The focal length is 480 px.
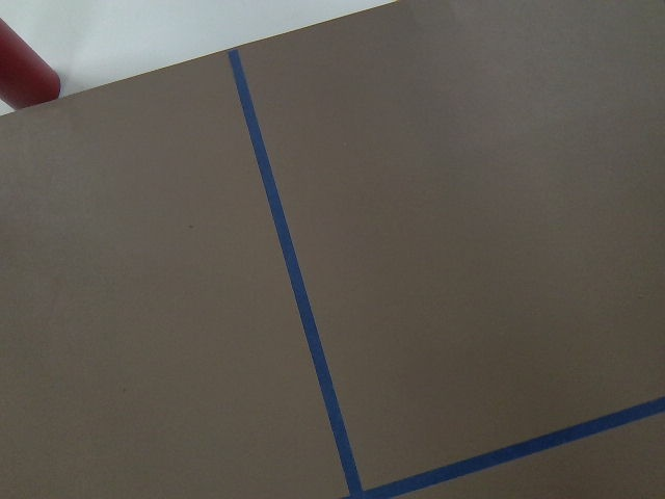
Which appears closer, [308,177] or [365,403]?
[365,403]

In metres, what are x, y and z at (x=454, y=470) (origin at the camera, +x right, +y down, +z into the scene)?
(0.091, 0.164, 0.362)

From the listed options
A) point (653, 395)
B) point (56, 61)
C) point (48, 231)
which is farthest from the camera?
point (56, 61)

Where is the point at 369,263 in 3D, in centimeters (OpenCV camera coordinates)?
(3.0, 0.9, 40.0)

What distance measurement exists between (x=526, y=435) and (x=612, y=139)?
0.847 ft

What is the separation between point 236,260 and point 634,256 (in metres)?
0.326

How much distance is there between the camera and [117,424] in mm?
380

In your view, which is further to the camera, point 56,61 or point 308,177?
point 56,61

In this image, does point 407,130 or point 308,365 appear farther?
point 407,130

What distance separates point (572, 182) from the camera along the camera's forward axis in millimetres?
408

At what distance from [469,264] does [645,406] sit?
0.169 m

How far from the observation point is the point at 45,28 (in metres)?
0.567

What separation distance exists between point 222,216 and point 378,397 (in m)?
0.197

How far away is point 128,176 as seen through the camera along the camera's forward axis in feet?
1.395

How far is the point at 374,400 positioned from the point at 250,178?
8.36 inches

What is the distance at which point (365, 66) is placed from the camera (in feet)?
1.442

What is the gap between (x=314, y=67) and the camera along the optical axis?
0.441 m

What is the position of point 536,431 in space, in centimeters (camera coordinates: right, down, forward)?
(15.4, 13.6, 36.6)

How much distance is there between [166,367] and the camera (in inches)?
15.27

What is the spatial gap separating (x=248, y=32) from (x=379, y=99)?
217 mm

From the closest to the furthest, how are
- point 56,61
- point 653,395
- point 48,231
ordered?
point 653,395, point 48,231, point 56,61

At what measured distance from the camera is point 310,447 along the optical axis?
37.0cm

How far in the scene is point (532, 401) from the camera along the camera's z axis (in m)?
0.371
